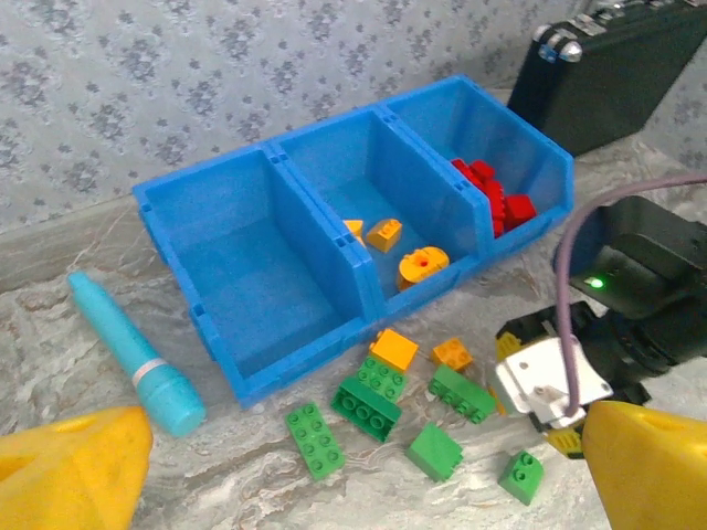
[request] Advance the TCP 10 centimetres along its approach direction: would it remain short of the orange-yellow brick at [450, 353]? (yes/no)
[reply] yes
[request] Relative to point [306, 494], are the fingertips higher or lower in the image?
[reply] higher
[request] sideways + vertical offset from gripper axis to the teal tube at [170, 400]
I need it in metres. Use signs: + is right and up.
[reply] [-0.173, -0.204]
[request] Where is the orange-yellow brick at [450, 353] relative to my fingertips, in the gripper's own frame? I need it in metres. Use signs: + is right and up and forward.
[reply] [0.092, -0.210, 0.306]
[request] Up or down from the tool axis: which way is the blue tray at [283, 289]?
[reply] down
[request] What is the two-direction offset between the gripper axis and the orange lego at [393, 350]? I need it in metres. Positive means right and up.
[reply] [0.031, -0.198]
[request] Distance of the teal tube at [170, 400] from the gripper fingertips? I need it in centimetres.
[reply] 35.0
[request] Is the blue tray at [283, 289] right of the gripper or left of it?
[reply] left
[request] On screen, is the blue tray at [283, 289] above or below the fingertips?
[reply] above
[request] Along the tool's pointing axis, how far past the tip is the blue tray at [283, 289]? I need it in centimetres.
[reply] 37.8
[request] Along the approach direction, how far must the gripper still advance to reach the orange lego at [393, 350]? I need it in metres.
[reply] 0.294
